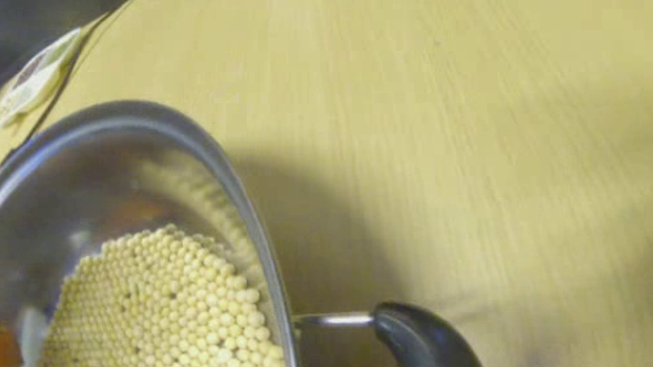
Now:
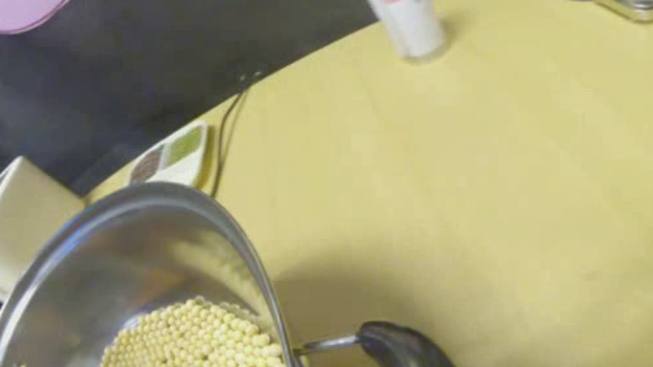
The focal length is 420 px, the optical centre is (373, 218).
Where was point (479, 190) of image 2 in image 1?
hidden
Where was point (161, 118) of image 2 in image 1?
[58, 26]
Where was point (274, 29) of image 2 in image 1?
out of view
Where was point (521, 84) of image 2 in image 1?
[337, 15]
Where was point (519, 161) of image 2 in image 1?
[258, 114]
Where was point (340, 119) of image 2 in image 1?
[163, 42]
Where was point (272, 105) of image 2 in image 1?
[136, 17]
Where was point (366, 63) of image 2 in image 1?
out of view
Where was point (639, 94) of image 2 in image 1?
[478, 44]
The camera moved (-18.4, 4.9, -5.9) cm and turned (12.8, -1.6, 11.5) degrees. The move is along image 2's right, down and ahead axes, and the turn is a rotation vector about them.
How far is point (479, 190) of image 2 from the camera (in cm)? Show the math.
Match in image 1: hidden, so can't triangulate
Depth: about 31.0 cm
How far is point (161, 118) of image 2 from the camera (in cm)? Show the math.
Match in image 1: (58, 26)
Lens distortion: too large to triangulate
Depth: about 57.8 cm
